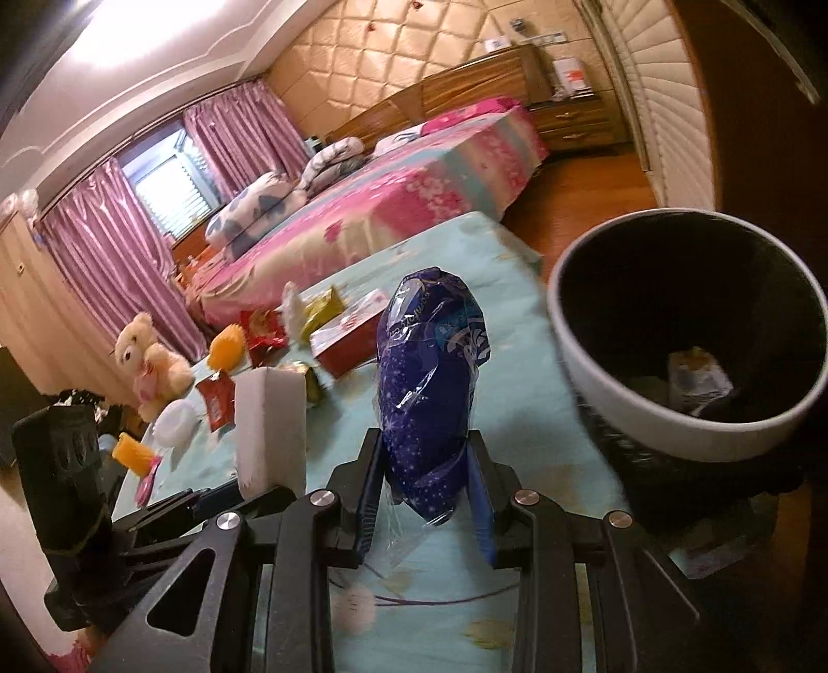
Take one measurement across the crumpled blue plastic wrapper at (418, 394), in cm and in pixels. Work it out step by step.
Actual size ≈ 3.5 cm
Edge pixels: (377, 394), (474, 396)
Size in the image = √((474 - 377)² + (396 - 394)²) = 97 px
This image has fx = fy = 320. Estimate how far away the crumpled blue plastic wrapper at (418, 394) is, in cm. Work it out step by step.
Depth = focal length · actual size / size in the image = 320 · 3.5 / 97 = 11.5 cm
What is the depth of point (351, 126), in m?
2.265
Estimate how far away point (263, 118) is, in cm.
215.1
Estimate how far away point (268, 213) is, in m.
1.534
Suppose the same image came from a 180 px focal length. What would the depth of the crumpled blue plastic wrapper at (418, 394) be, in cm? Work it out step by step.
Depth = focal length · actual size / size in the image = 180 · 3.5 / 97 = 6.5 cm
